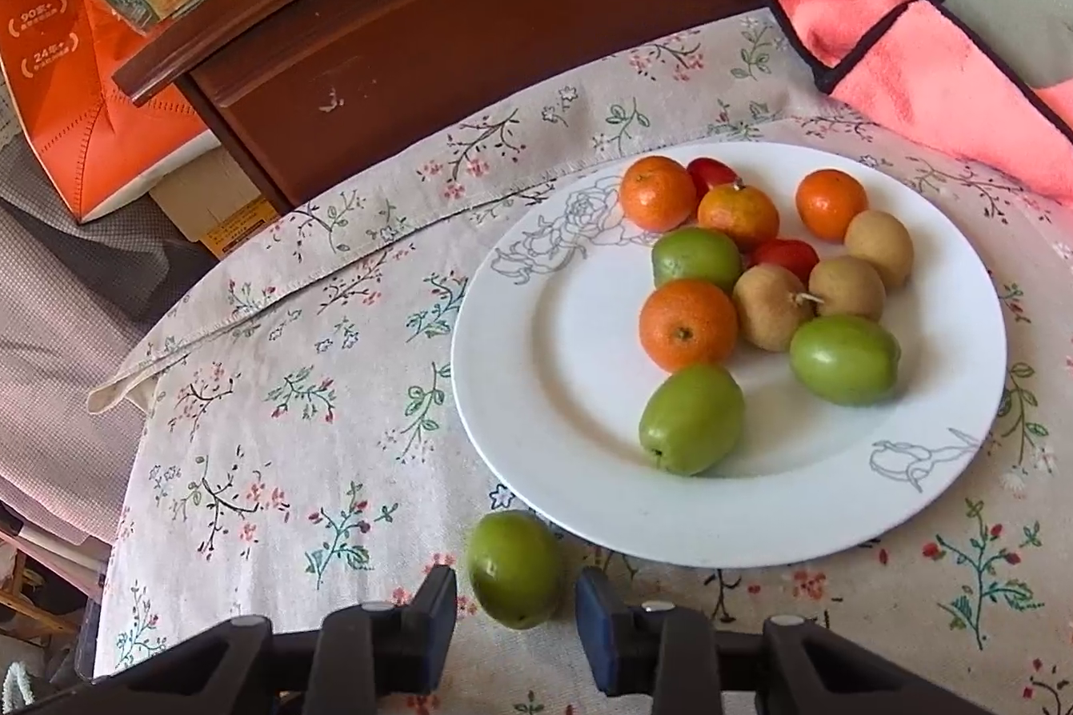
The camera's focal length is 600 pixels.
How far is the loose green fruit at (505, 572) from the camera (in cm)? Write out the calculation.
True size ~ 2.6 cm
Edges: (471, 586), (562, 549)
Size in the image = sqrt((562 - 471)**2 + (586 - 549)**2) = 98 px
Distance from the camera = focal length * true size / size in the image = 600 * 2.6 / 98 = 15.9 cm
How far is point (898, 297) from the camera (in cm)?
17.5
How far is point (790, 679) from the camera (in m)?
0.068
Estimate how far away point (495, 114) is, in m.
0.280
